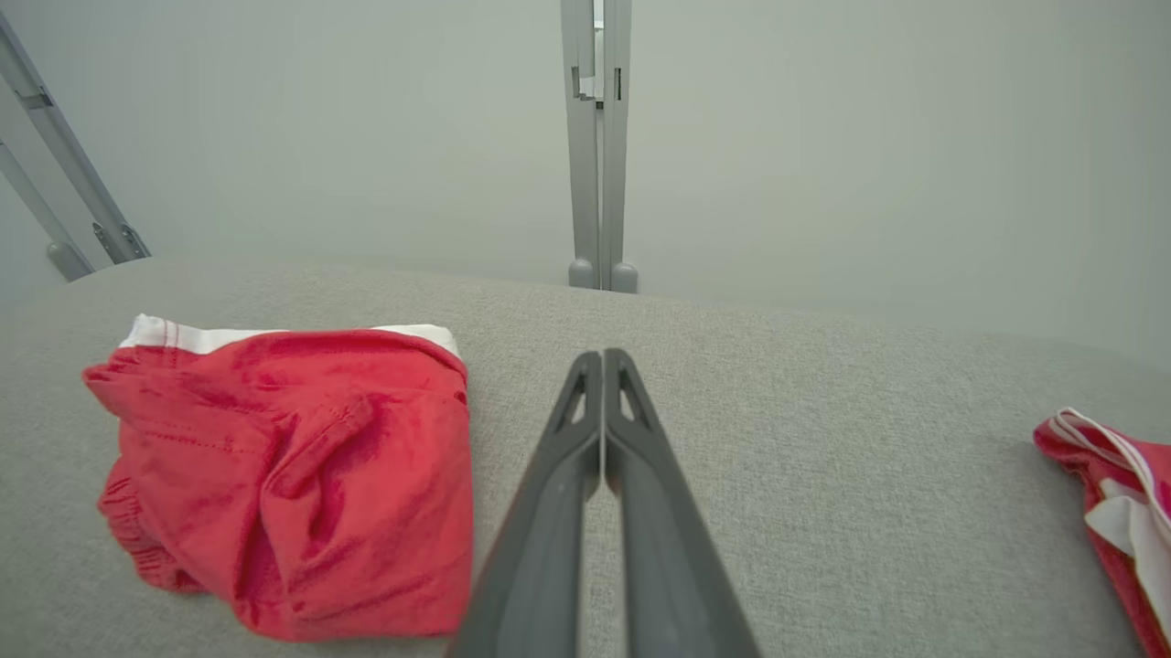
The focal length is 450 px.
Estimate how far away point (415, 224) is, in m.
0.742
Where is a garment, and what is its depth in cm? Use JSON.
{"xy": [286, 501], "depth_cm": 16.1}
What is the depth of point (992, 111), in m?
0.468
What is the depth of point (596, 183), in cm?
62.8
